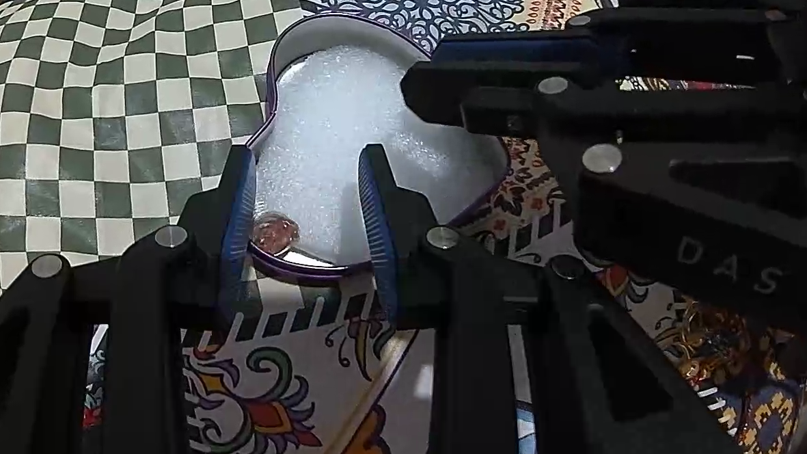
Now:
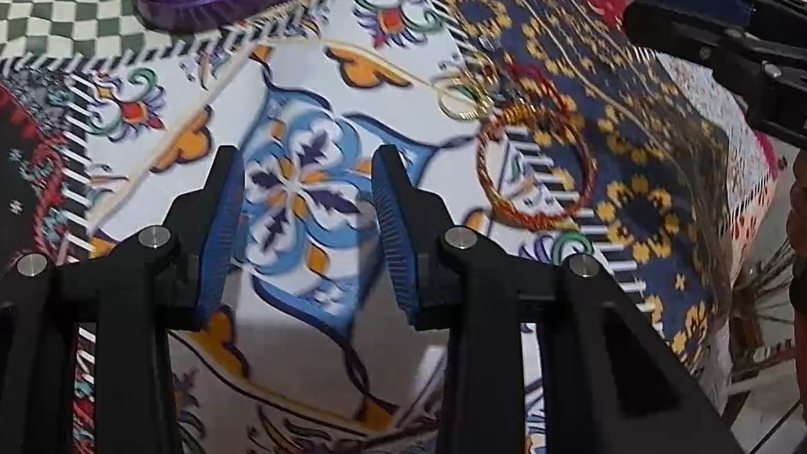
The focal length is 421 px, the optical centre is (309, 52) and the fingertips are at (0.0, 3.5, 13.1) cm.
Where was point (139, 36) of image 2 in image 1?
[253, 286]
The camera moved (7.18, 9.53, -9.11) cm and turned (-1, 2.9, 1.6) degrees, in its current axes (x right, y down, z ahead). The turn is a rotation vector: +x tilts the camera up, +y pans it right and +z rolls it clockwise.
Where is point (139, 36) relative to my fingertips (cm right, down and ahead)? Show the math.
In image 1: (253, 286)
Lens distortion: too large to triangulate
Depth by eye ≈ 23.0 cm
Right of the camera ≈ -9.9 cm
Down from the camera ≈ -0.9 cm
Offset = (right, down, depth) - fingertips = (-9.9, -0.9, 23.0) - (0.0, 3.5, 13.1) = (-9.9, -4.4, 9.9) cm
Between the fingers? no
